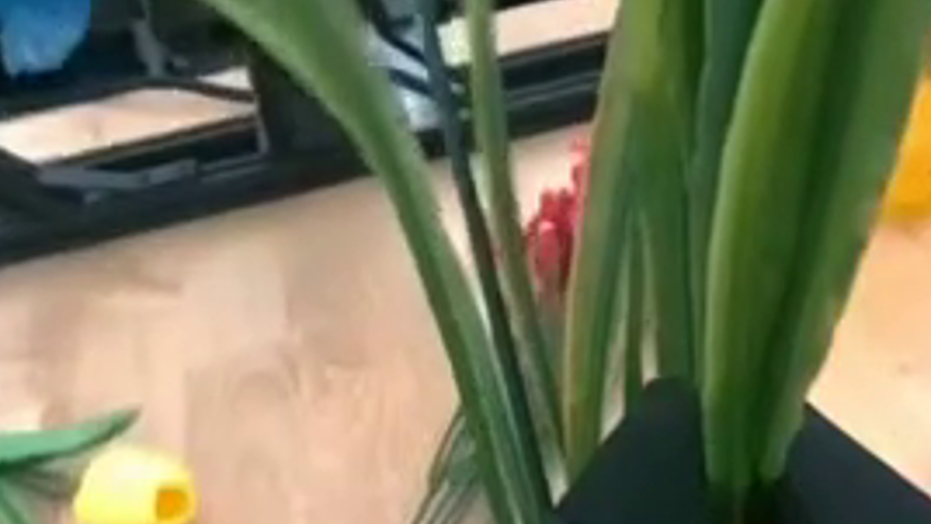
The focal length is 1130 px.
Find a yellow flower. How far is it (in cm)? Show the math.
Location: (137, 484)
Edges: (78, 496), (192, 496)
Size in pixels = 192 - 78 = 114 px
Real size ≈ 4.0 cm
Distance = focal length × real size / size in pixels = 1130 × 4.0 / 114 = 39.6 cm
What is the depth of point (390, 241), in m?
0.56
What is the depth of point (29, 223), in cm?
57.7
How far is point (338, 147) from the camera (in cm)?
60.7
